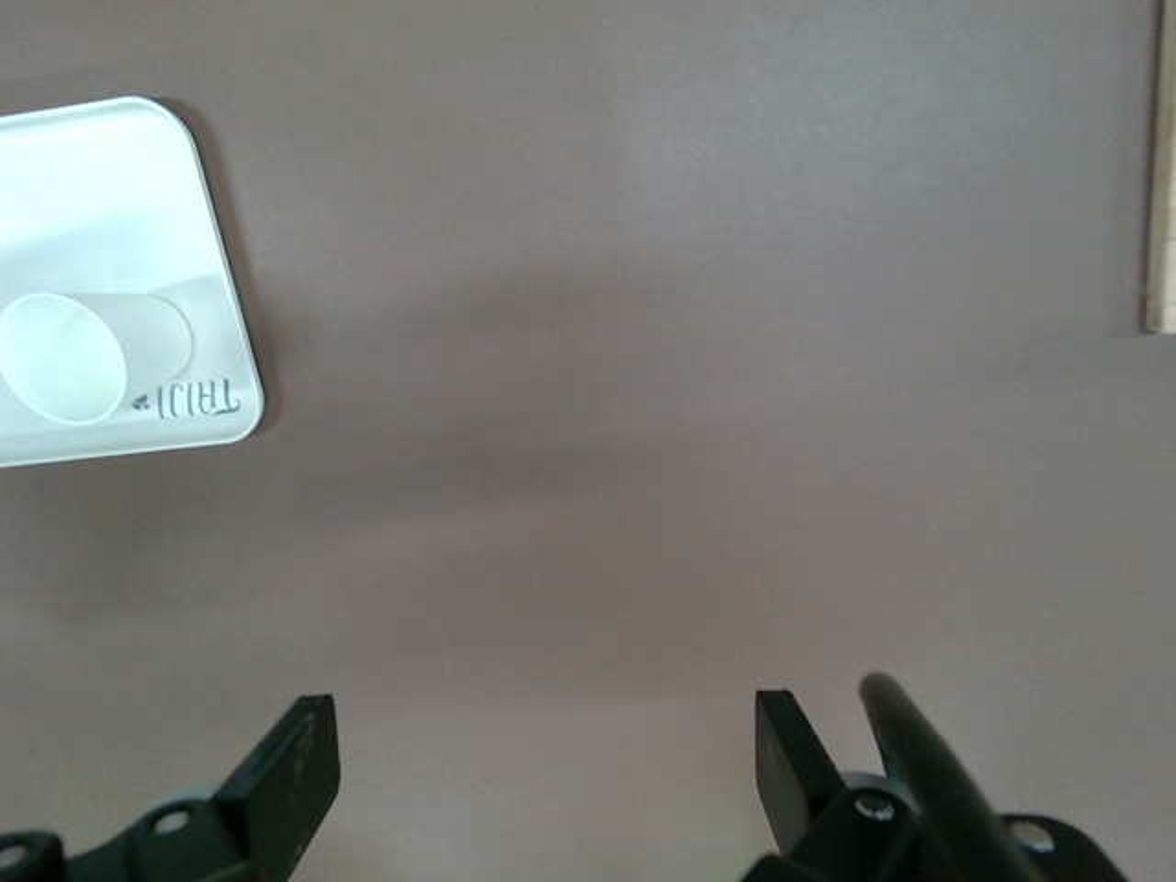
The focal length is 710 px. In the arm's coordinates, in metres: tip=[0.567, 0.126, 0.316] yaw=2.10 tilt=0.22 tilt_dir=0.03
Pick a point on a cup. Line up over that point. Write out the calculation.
Cup: at (79, 350)
Where the gripper would land: (622, 386)
Gap right in the image ≈ -0.329 m
Gap up in the image ≈ 0.035 m
Image right, in the arm's axes = (cos(yaw), sin(yaw)) = (cos(2.10), sin(2.10)) = (-0.505, 0.863)
Image up, in the arm's axes = (-sin(yaw), cos(yaw)) = (-0.863, -0.505)
Move = gap right · image right + gap up · image up = -0.329 · (-0.505, 0.863) + 0.035 · (-0.863, -0.505) = (0.136, -0.302) m
Goal = tip + move = (0.567, 0.126) + (0.136, -0.302) = (0.703, -0.176) m
Distance to move = √(0.136² + (-0.302)²) = 0.331 m
Lined up to begin with (within 0.02 m)? 0.331 ≥ 0.02, so no
